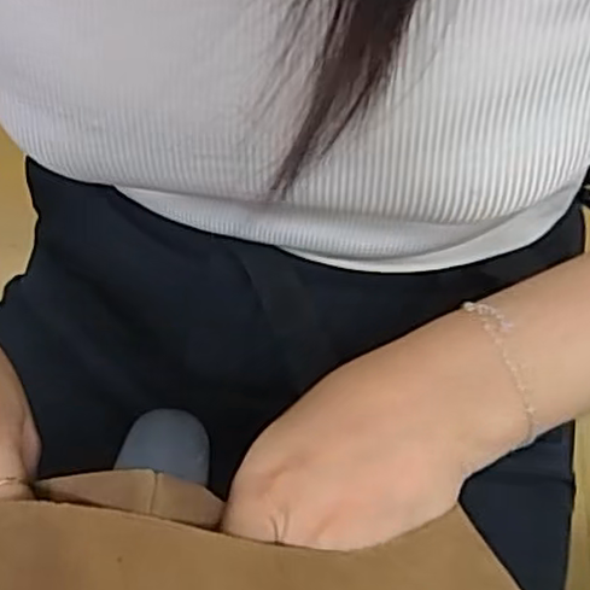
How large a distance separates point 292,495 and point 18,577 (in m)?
0.095

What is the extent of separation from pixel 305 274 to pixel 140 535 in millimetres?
176

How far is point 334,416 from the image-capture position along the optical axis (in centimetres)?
27.8

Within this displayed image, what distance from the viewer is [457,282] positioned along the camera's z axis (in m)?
0.387

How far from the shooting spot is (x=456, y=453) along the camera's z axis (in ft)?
0.918

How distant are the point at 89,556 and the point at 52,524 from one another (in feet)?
0.058

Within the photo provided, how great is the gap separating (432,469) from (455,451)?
1.1cm

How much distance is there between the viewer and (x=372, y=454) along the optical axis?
0.894 feet

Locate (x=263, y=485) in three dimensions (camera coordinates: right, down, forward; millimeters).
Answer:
(-11, 66, 266)

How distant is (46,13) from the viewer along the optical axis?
22.8 centimetres

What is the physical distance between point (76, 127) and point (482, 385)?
162 mm

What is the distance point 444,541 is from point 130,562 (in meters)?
0.109

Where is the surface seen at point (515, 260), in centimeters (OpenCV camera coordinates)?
(10.1, -1.4, 40.0)

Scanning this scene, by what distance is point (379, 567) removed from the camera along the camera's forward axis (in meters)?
0.256

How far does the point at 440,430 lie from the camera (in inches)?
10.97

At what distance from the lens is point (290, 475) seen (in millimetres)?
265

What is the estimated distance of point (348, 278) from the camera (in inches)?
15.16

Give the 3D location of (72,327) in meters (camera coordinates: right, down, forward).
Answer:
(-0.132, 0.019, 0.456)
